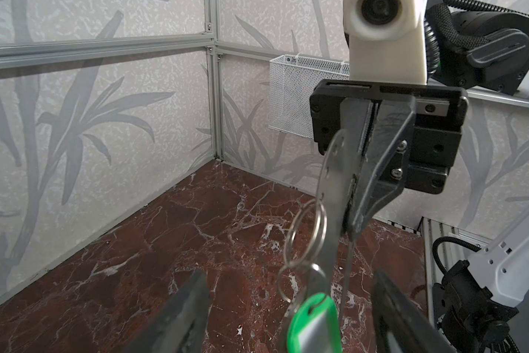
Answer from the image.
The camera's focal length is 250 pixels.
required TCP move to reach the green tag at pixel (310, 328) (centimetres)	0.8 right, then 0.3 down, then 1.2 back
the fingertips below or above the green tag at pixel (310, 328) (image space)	above
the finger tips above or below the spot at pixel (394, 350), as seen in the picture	above
